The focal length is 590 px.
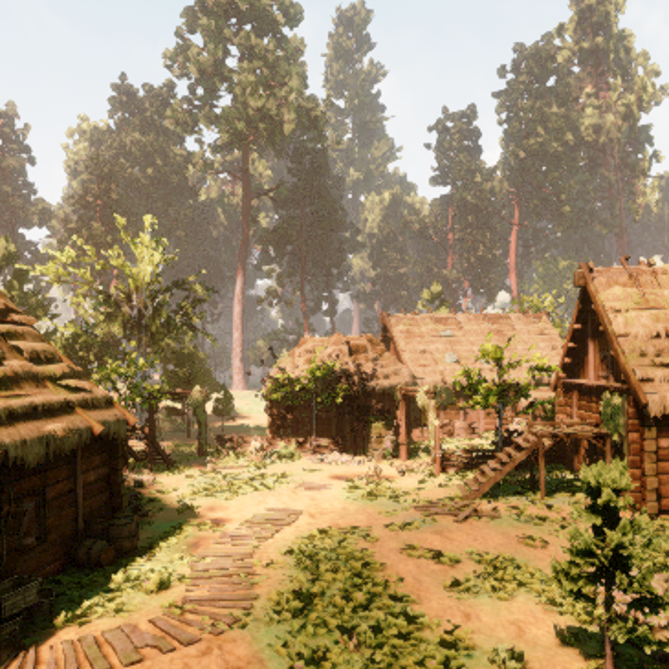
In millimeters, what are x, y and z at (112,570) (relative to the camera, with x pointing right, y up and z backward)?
(-5346, -5717, -13596)

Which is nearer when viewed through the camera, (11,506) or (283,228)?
(11,506)

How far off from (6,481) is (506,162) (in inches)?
3076

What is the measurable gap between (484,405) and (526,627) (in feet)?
38.5

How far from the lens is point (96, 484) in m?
15.5

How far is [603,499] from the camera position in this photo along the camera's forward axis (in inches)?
375

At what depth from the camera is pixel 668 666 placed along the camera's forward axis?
10.4m

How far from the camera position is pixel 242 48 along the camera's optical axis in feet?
215

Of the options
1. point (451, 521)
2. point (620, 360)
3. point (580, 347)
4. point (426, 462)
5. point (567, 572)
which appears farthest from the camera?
point (426, 462)

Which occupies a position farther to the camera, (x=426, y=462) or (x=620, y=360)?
(x=426, y=462)

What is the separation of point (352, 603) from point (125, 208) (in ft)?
200

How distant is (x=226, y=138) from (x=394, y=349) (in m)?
37.3

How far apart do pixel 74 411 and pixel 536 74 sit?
7649 cm

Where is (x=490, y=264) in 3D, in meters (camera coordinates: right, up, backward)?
(19.71, 8.59, -75.96)

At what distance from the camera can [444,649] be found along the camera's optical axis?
10.4m

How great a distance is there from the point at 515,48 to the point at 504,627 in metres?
81.7

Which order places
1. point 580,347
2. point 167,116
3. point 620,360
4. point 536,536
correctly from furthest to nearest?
point 167,116 → point 580,347 → point 620,360 → point 536,536

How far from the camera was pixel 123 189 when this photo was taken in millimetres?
71142

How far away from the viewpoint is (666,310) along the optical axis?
784 inches

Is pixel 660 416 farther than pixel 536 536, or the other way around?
pixel 660 416

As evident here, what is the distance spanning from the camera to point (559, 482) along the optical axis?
833 inches

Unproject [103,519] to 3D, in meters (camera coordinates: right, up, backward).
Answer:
(-6.13, -4.94, -15.07)

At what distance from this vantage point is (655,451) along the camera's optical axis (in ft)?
58.1
